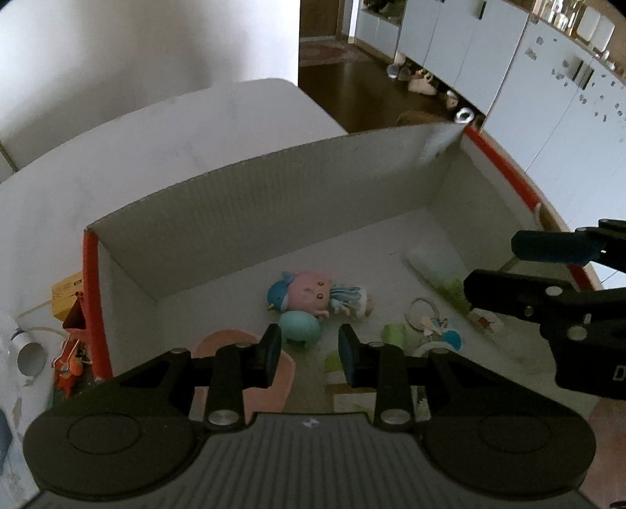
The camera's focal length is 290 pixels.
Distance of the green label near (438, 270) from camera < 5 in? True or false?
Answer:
False
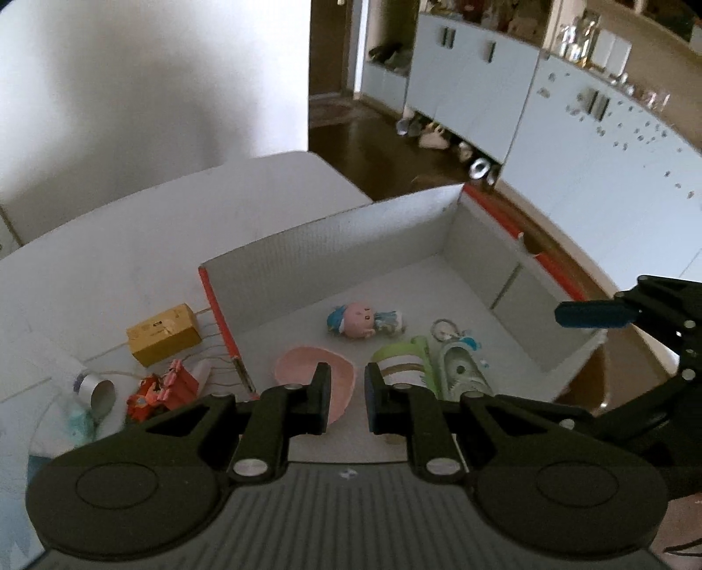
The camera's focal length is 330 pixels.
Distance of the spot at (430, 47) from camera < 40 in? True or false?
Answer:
False
